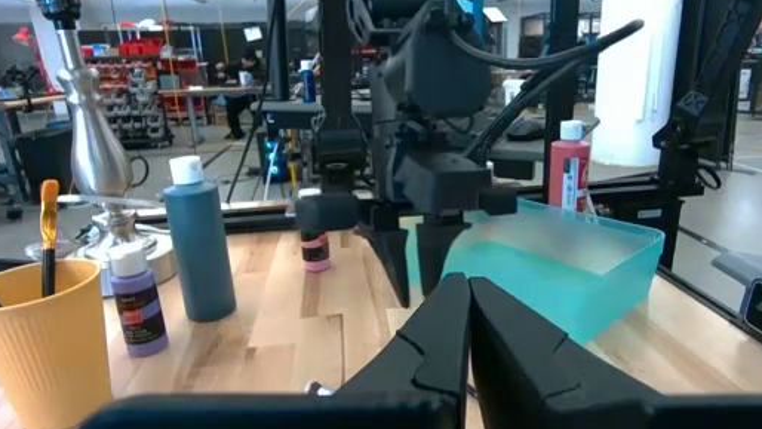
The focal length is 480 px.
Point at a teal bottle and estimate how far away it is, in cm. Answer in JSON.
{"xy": [193, 204], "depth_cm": 45.7}
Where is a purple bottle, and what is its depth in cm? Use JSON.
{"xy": [131, 273], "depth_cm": 42.0}
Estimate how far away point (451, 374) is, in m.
0.063
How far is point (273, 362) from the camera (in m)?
0.435
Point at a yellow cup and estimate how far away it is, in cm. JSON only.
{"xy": [39, 337], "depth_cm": 32.1}
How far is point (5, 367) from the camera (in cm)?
32.5
